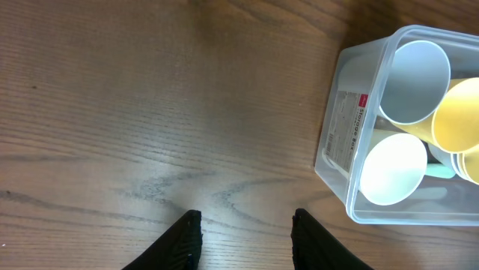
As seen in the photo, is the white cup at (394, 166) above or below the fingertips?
Above
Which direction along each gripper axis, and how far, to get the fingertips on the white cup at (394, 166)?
Right by 15.5 centimetres, down by 6.2 centimetres, forward by 13.4 centimetres
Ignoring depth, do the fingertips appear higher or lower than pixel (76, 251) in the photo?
Higher
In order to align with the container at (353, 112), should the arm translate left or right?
Right
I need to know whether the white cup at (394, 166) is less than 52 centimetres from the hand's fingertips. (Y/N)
Y
